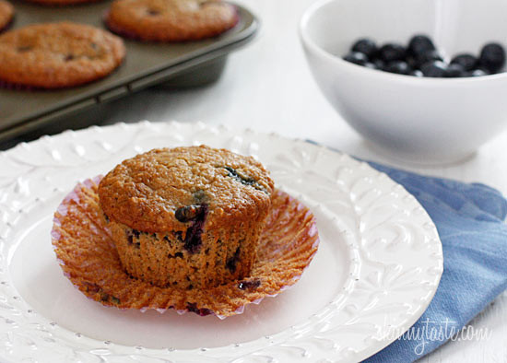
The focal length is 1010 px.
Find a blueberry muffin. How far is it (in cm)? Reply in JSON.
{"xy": [187, 216], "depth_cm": 41.5}
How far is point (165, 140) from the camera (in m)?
0.520
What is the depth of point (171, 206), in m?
0.419
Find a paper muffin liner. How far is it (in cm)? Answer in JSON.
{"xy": [131, 292], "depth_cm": 42.5}
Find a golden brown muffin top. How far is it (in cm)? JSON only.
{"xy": [185, 188], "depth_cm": 42.7}
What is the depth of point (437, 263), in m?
0.426
